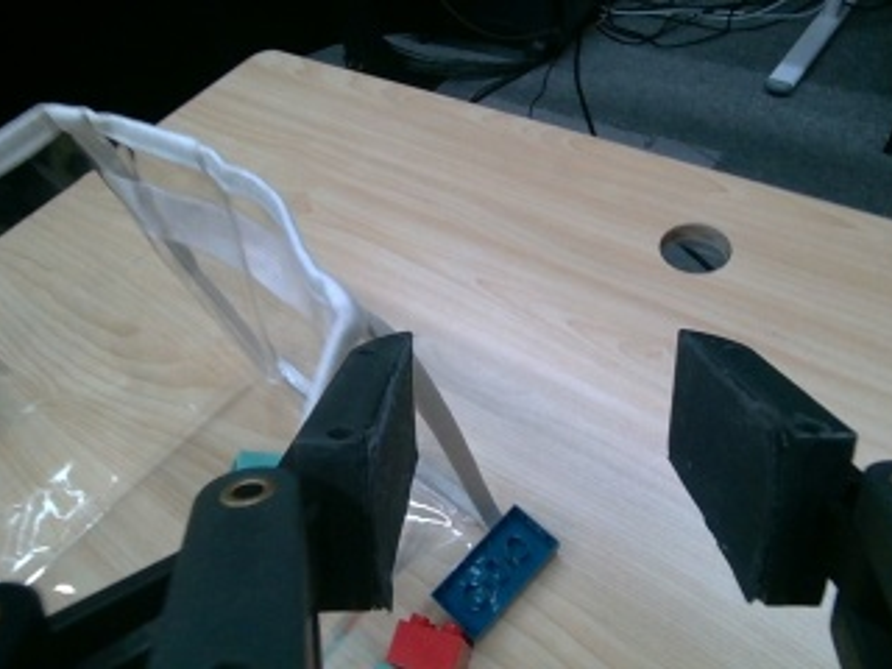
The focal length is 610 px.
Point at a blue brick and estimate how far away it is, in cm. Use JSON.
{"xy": [503, 553], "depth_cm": 31.4}
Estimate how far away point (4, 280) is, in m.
0.51
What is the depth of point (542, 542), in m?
0.32
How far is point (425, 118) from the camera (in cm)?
56.9
